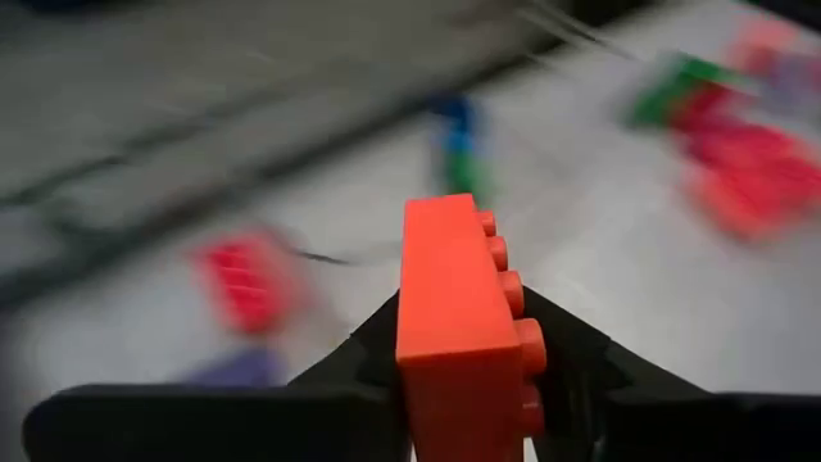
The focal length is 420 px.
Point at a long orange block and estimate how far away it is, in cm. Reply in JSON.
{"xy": [456, 321], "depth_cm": 6.7}
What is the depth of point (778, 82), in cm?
44.3
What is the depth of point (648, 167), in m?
0.368
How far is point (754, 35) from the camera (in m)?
0.499
